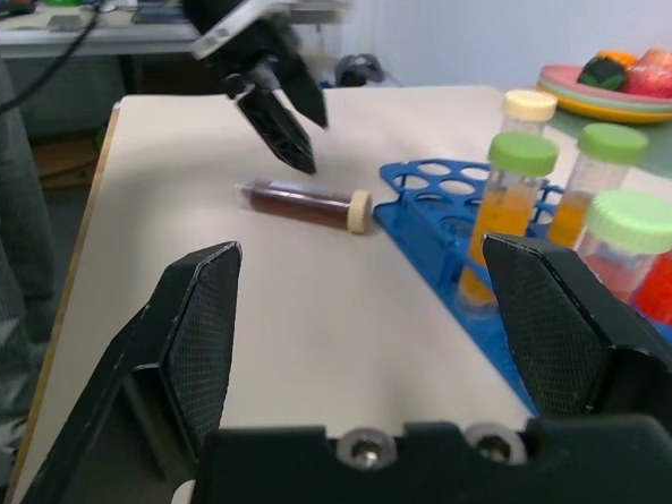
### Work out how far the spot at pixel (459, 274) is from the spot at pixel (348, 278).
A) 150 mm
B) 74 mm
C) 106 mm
B

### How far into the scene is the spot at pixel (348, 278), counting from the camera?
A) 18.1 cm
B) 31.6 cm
B

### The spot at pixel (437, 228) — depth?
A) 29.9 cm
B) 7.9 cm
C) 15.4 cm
A

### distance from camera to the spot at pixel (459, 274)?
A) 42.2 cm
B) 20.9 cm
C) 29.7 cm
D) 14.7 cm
C

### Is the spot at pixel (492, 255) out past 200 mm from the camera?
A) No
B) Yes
A

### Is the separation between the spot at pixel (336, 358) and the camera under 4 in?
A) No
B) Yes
A

